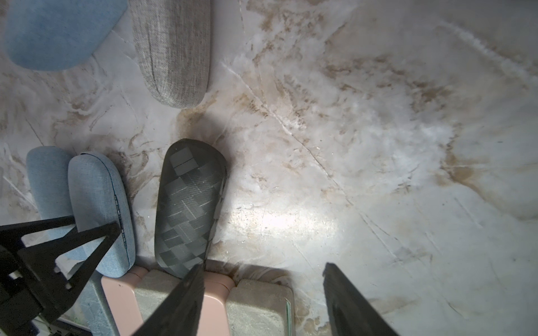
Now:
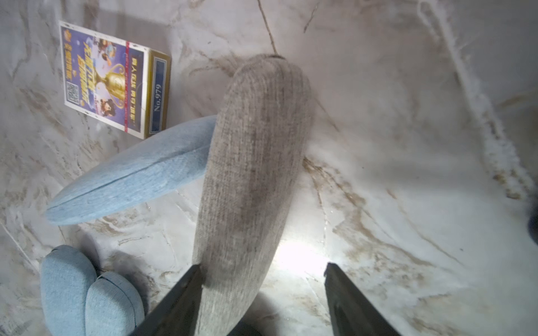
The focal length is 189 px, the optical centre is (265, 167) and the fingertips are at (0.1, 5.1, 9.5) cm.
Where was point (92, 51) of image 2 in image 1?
out of view
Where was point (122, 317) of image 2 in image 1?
[98, 176]
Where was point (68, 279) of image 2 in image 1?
[48, 164]
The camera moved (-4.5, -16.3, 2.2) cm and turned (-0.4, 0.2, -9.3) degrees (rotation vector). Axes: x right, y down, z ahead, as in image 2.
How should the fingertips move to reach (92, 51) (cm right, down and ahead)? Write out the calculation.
Same point in image 1: out of view, so can't triangulate
Depth ≈ 13.8 cm
Right of the camera ≈ -12.6 cm
Down from the camera ≈ -7.9 cm
From the fingertips = (right, down, depth) - fingertips = (-12.6, -7.9, 13.8) - (0.1, 5.1, 9.5) = (-12.7, -13.0, 4.3) cm
Would closing now pinch that exact spot? no
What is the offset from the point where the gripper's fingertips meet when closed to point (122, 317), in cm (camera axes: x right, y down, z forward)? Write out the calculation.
Same point in image 1: (98, 176)
Lens distortion: small
Without the rotation = (98, 176) rotated by (0.4, -0.2, 9.3) degrees = (98, 147)
Disparity in y = 147 - 317 = -170 px
Pixels from centre = 147 - 167 = -20 px
Depth = (focal length · move down - pixels from centre · move ahead) / disparity = (189 · (-16.3) - (-20) · 2.2) / (-170) = (-3080.7 - (-44)) / (-170) = -3036.7 / (-170) = 17.9 cm
Right of the camera ≈ -13.6 cm
Down from the camera ≈ 13.3 cm
From the fingertips = (right, down, depth) - fingertips = (-13.6, 13.3, 17.9) - (0.1, 5.1, 9.5) = (-13.7, 8.2, 8.4) cm
Would closing now pinch that exact spot? no
